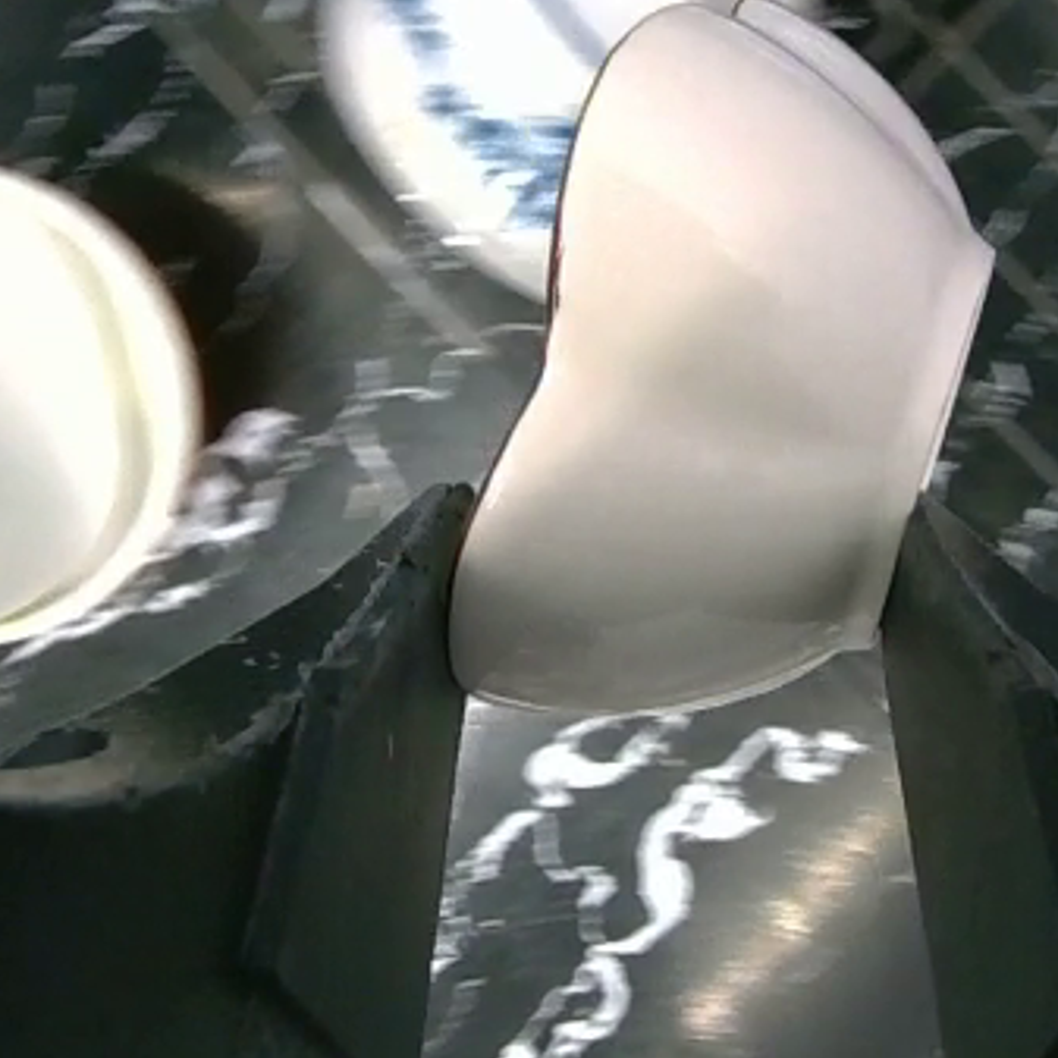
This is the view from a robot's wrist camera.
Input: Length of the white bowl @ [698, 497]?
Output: It measures roughly 7.5cm.
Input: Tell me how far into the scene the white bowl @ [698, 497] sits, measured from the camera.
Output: Its depth is about 12.3cm.
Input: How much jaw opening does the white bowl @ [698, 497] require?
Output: That'd be about 4.1cm.
